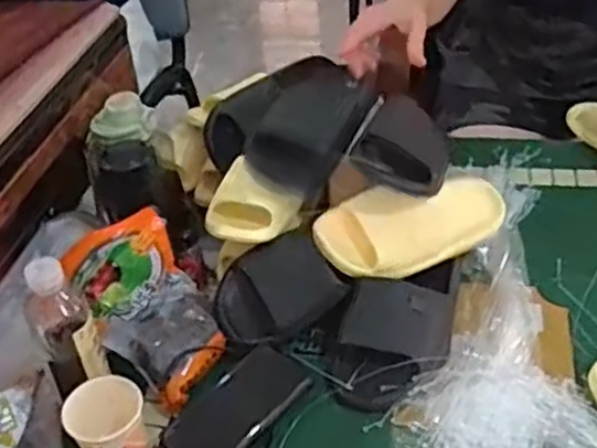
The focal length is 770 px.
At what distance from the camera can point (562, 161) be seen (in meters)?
1.127

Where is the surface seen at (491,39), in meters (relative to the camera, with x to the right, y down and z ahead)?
(0.328, -0.313, 1.305)

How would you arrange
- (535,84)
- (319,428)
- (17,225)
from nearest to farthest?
(319,428) → (17,225) → (535,84)

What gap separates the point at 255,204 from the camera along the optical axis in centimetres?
89.1

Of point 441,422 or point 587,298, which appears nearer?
point 441,422

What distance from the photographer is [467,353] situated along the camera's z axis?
835mm

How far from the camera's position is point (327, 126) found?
3.065 ft

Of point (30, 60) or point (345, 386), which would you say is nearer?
point (345, 386)

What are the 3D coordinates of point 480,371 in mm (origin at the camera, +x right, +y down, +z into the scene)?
(191, 154, 806)

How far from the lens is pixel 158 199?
2.823 feet

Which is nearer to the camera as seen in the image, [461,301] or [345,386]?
[345,386]

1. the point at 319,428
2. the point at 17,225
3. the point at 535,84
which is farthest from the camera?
the point at 535,84

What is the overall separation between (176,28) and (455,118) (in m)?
0.682

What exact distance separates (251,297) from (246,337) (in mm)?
48

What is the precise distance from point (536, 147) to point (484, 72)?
234mm

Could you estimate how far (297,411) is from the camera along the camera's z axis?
78.5cm

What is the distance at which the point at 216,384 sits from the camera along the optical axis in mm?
832

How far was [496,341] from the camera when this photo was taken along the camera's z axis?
843 mm

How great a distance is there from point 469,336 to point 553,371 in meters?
0.100

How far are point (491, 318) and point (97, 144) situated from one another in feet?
1.687

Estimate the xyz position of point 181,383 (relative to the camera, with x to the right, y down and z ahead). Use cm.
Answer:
(-12.6, 17.2, 83.0)

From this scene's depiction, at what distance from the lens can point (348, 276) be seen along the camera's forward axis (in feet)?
2.842
